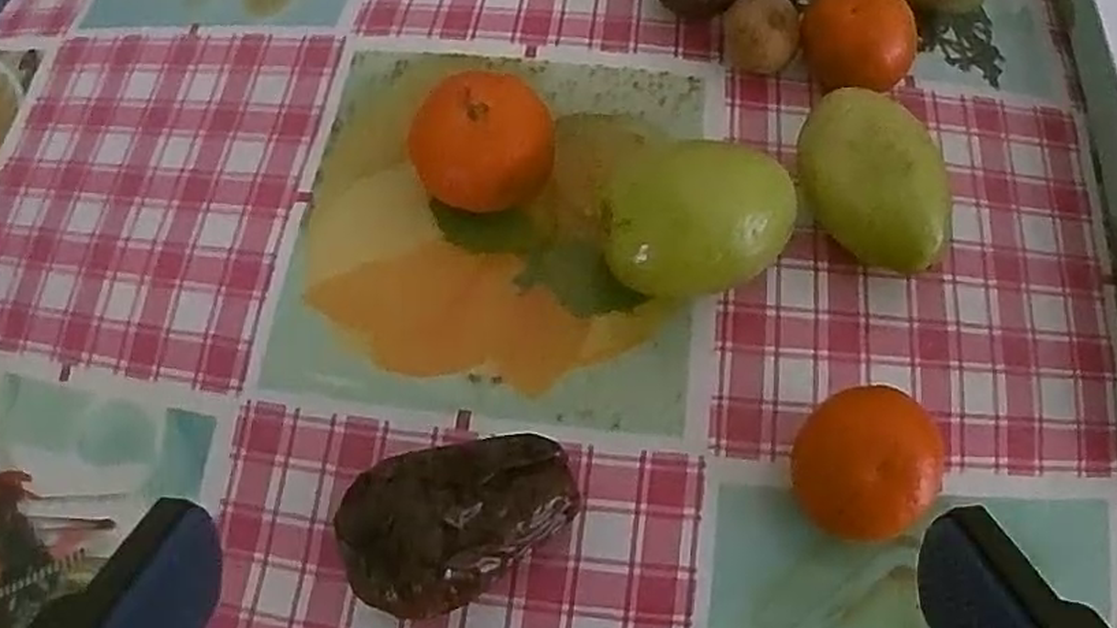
Input: Rotate this image 180 degrees: would the orange @ column 864, row 459 then appear lower than the green fruit @ column 697, row 216?
Output: No.
Input: If a robot sorting these two by position mixed up its rule and ordered them right-to-left instead of left-to-right, which comes first, the dark wrinkled fruit @ column 454, row 521 or the orange @ column 864, row 459?
Output: The orange.
Input: In the camera's image, would moving the dark wrinkled fruit @ column 454, row 521 straight to the right head it toward the green fruit @ column 697, row 216?
Output: Yes.
Input: To crop the green fruit @ column 697, row 216 out of the photo while keeping the dark wrinkled fruit @ column 454, row 521, which edge should you trim from: bottom or top?
Output: Top.
